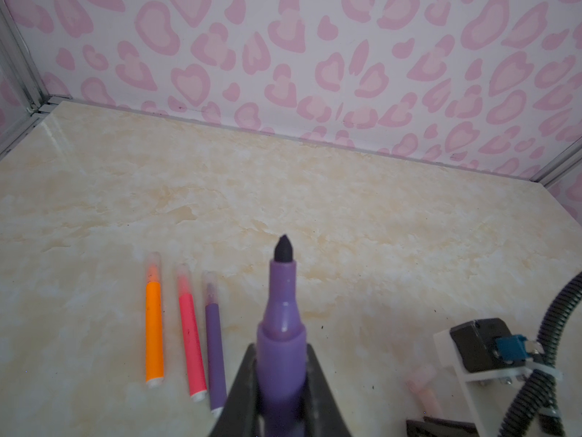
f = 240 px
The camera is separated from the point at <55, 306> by 24.4 cm.
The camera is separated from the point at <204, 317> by 27.5 cm.
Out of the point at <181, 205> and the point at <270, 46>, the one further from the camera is the point at <270, 46>.
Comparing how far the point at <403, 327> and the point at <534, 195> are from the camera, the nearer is the point at <403, 327>.
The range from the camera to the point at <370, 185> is 49.6 cm.
